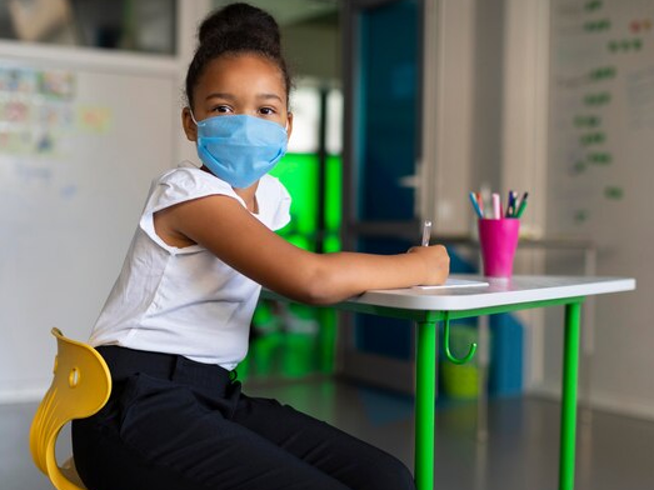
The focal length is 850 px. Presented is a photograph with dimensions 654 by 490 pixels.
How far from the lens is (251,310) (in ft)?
4.60

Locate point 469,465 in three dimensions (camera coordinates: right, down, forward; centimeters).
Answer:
(47, 72, 279)

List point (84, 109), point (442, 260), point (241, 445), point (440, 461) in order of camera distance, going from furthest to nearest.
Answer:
point (84, 109)
point (440, 461)
point (442, 260)
point (241, 445)

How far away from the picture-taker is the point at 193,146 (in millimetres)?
4110

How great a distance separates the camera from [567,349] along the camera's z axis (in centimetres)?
188

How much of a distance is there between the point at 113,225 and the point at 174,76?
776mm

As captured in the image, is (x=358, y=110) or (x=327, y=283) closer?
(x=327, y=283)

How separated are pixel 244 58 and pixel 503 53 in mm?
3031

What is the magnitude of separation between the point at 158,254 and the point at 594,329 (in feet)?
9.61

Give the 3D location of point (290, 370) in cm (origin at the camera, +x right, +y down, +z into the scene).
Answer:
(-20, 69, 467)

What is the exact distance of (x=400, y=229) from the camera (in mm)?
4181

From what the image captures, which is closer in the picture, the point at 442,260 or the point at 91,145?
the point at 442,260

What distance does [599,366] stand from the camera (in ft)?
12.3

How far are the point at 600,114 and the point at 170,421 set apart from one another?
308 cm

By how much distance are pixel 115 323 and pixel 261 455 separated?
0.31 m

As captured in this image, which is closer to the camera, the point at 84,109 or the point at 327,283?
the point at 327,283

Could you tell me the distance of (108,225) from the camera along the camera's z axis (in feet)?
13.0

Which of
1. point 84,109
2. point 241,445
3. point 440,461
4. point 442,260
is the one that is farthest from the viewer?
point 84,109

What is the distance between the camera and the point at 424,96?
4006 millimetres

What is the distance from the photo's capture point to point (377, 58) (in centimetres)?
442

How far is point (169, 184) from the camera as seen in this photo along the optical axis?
4.07 feet

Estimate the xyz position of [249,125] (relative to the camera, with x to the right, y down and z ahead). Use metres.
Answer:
(-0.12, -0.19, 1.34)

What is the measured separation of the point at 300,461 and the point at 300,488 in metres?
0.06
